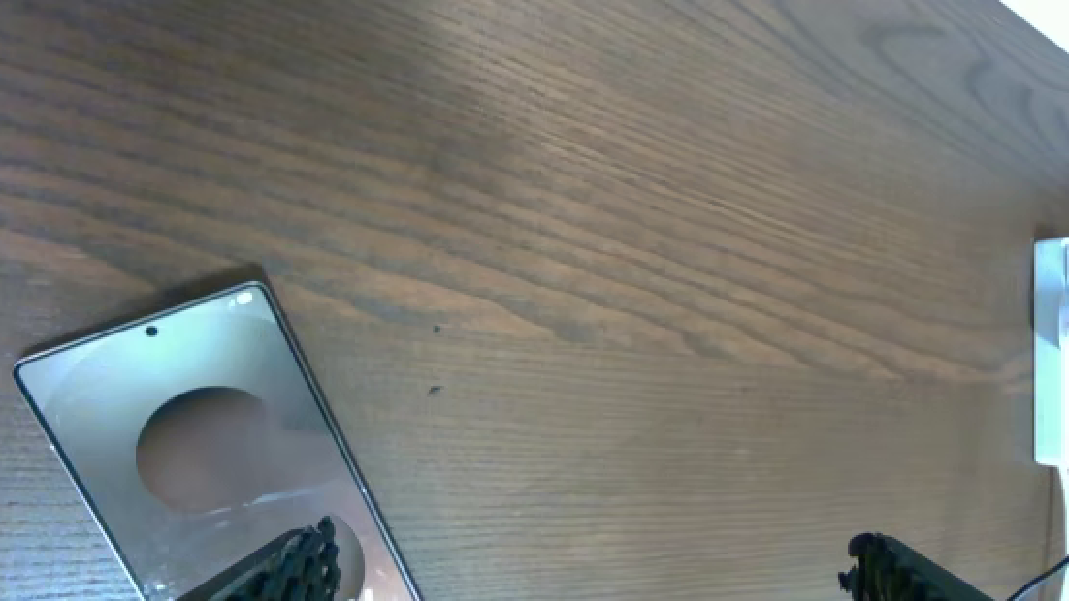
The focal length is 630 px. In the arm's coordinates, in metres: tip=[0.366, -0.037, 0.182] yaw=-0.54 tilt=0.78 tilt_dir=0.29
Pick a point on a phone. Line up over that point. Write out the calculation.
Phone: at (179, 404)
Spot straight below the gripper: (350, 465)
Gap right in the picture ≈ -0.057 m
Gap up in the picture ≈ 0.023 m
Picture right, in the arm's axes = (cos(yaw), sin(yaw)) = (cos(-0.54), sin(-0.54)) = (0.858, -0.514)
Picture up, in the arm's axes = (-sin(yaw), cos(yaw)) = (0.514, 0.858)
Move = gap right × picture right + gap up × picture up = -0.057 × (0.858, -0.514) + 0.023 × (0.514, 0.858) = (-0.037, 0.049) m
Target = tip + move = (0.366, -0.037) + (-0.037, 0.049) = (0.329, 0.012) m
Length of the move = √((-0.037)² + 0.049²) = 0.061 m
Lined up to begin with (within 0.02 m)? 0.061 ≥ 0.02, so no
